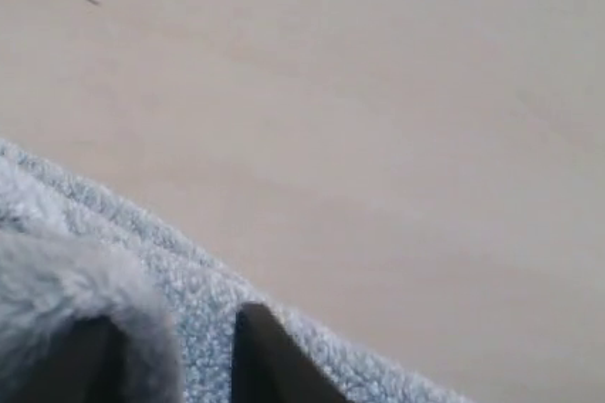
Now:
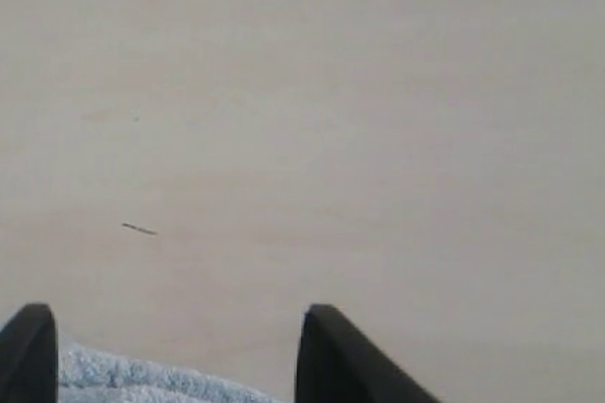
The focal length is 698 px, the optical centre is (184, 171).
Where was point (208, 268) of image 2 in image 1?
[158, 66]
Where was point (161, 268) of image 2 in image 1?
[96, 49]
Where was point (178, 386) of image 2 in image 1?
[80, 199]
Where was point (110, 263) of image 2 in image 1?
[27, 23]
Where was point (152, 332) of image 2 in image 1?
[65, 127]
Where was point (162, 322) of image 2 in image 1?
[81, 118]
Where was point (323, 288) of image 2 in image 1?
[299, 129]
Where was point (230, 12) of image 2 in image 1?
out of view
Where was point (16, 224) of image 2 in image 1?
out of view
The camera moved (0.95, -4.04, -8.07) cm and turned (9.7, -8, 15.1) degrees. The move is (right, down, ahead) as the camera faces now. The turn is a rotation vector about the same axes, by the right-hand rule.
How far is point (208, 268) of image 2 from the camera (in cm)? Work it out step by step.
In image 1: (158, 66)
Lens distortion: small
Corrected for the turn = (158, 66) rotated by (-9.7, 8, -15.1) degrees = (244, 181)
Parallax in y = 181 - 268 = -87 px
Pixels from centre = 181 - 171 = 10 px
Depth = (focal length * move down - pixels from centre * move ahead) / parallax = (698 * (-4.04) - 10 * (-8.07)) / (-87) = (-2819.92 - (-80.7)) / (-87) = -2739.22 / (-87) = 31.5 cm
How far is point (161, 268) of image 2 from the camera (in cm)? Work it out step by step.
In image 1: (96, 49)
Lens distortion: small
Corrected for the turn = (96, 49) rotated by (-9.7, 8, -15.1) degrees = (181, 182)
Parallax in y = 182 - 268 = -86 px
Pixels from centre = 182 - 171 = 11 px
Depth = (focal length * move down - pixels from centre * move ahead) / parallax = (698 * (-4.04) - 11 * (-8.07)) / (-86) = (-2819.92 - (-88.77)) / (-86) = -2731.15 / (-86) = 31.8 cm
